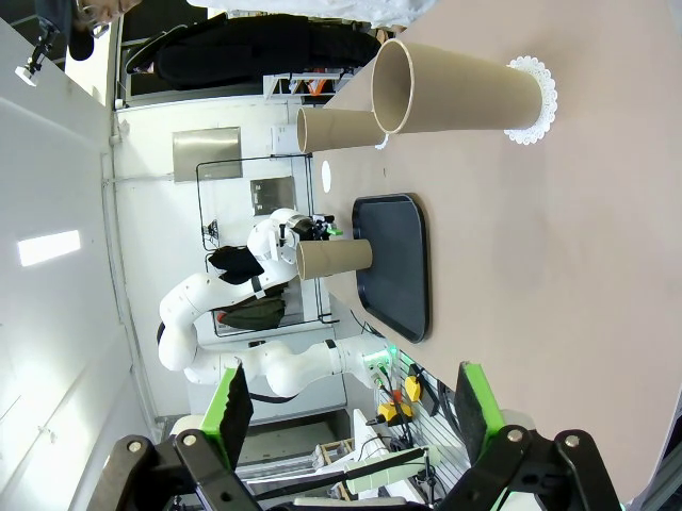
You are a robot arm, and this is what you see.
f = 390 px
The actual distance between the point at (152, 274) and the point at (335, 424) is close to 319 centimeters.
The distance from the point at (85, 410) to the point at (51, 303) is 89 centimeters.
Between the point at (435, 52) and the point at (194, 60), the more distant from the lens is the point at (194, 60).
